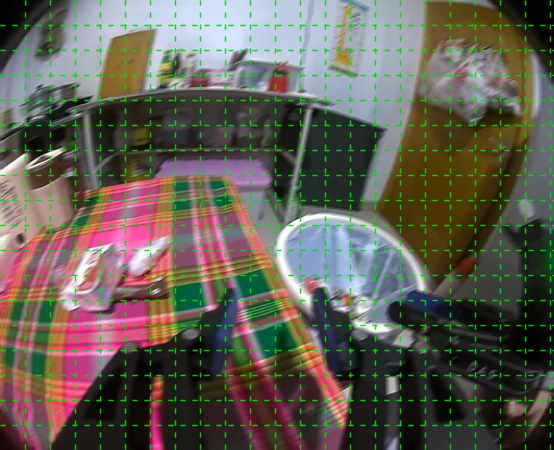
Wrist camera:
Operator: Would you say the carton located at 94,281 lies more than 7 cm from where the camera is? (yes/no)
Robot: Yes.
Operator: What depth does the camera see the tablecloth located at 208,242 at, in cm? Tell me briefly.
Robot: The tablecloth located at 208,242 sits about 28.7 cm away.
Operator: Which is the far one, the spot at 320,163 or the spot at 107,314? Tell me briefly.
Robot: That would be the spot at 320,163.
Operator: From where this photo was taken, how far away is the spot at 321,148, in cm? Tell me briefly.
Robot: Maybe 123.2 cm.
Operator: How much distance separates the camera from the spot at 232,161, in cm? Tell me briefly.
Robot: Looks like 107.6 cm.
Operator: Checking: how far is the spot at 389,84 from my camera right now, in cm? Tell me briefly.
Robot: 107.4 cm.
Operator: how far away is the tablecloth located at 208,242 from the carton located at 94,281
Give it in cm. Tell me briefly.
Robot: The distance is about 16.5 cm.
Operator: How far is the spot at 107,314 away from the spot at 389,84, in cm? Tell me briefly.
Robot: 180.7 cm
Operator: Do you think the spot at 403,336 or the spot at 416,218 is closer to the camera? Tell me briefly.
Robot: The spot at 403,336.
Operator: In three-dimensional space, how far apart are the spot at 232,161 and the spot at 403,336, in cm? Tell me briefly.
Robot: They're about 119.6 cm apart.
